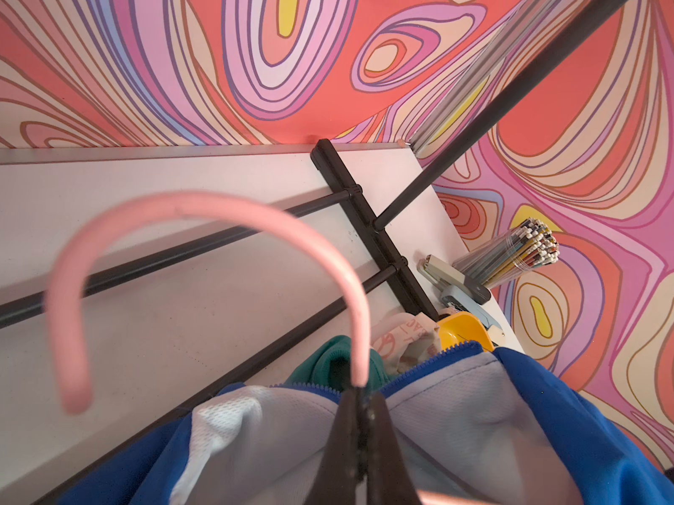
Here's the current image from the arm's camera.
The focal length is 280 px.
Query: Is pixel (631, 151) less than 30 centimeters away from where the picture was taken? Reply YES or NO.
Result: NO.
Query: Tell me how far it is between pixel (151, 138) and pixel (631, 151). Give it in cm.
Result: 78.2 centimeters.
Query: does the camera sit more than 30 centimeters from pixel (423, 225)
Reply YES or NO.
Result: YES.
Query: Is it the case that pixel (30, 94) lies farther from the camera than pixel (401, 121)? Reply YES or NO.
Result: NO.
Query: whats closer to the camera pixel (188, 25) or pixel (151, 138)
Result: Pixel (188, 25).
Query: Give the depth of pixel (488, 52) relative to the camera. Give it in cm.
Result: 58.4 centimeters.
